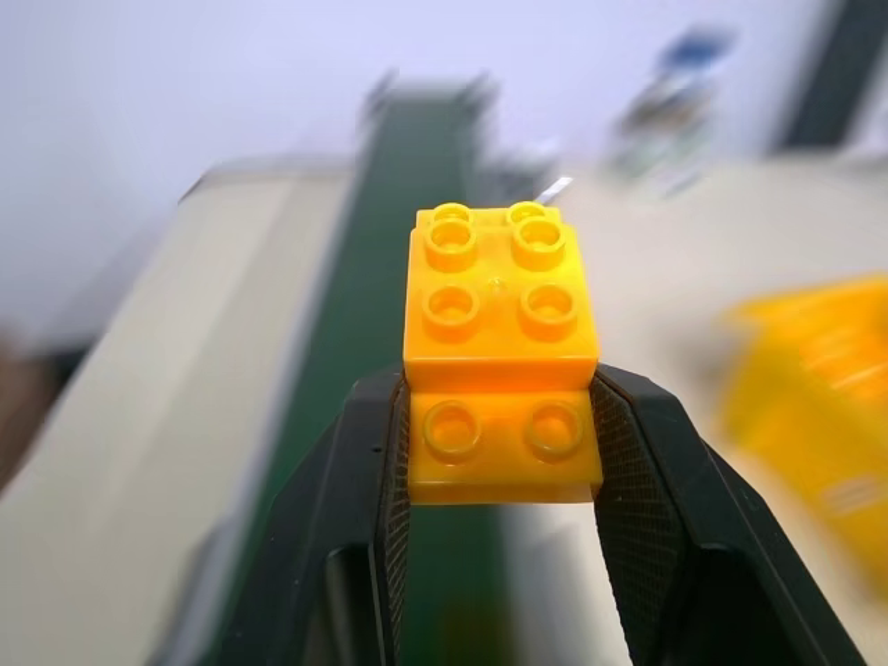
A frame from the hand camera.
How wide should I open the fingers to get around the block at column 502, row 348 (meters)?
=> 0.032 meters or so.
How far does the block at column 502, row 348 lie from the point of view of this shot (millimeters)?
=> 92 millimeters, roughly.
